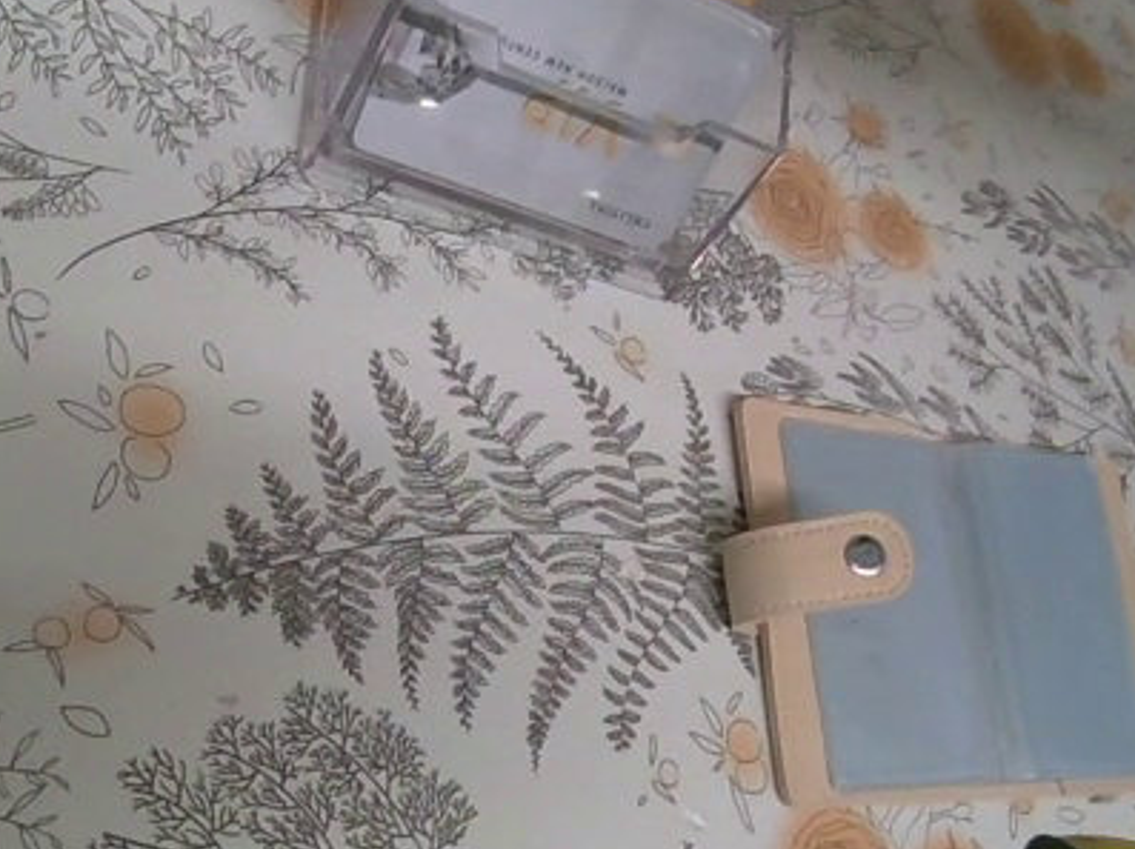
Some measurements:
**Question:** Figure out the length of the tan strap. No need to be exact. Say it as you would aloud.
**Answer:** Four centimetres.

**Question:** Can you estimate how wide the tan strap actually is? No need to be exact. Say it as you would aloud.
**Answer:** Two centimetres.

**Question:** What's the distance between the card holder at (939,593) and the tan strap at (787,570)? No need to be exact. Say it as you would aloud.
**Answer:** Six centimetres.

